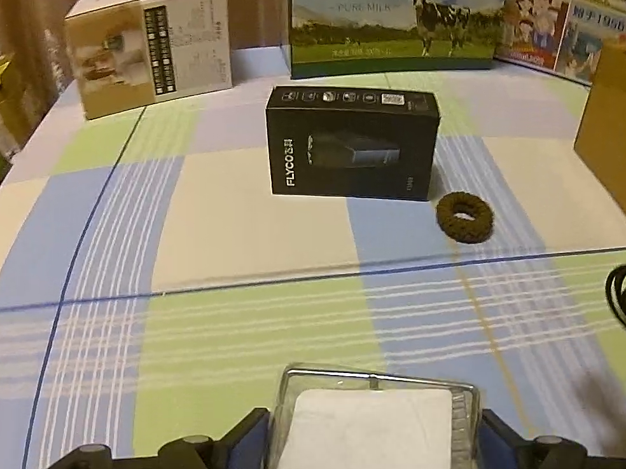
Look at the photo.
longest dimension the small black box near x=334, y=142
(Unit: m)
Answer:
My estimate is 0.125 m.
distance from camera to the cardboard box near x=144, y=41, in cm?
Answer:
The depth is 41.7 cm.
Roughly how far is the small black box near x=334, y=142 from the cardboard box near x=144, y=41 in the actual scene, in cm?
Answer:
That's roughly 28.7 cm.
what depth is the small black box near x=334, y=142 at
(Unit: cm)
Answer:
33.9 cm or so.
